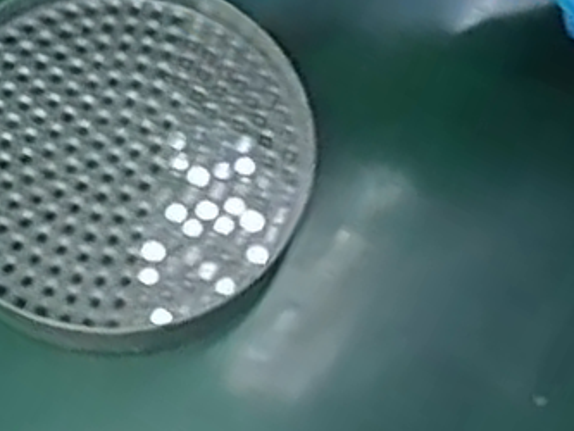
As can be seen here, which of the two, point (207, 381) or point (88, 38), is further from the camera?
point (88, 38)

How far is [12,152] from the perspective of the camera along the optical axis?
33.9cm

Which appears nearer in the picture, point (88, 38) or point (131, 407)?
point (131, 407)

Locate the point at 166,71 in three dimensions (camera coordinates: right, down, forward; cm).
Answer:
(-3.7, -4.4, 35.6)

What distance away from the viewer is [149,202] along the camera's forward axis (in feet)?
1.109

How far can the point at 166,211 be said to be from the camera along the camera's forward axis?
0.337m

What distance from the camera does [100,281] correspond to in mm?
327

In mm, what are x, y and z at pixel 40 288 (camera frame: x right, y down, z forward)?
(-69, 21, 325)

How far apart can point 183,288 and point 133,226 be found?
0.024m

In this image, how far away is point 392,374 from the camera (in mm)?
332

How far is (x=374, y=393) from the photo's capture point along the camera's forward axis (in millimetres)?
329

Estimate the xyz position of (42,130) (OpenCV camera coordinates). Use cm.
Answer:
(-7.2, -2.5, 34.3)

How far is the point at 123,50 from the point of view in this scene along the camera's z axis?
1.174ft

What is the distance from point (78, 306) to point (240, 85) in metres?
0.085

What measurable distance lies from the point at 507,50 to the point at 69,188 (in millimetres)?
175

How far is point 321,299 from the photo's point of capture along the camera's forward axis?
337 mm

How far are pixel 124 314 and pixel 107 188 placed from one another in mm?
39

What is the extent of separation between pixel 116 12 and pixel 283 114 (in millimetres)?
62

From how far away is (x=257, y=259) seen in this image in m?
0.333

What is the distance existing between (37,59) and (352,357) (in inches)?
5.14
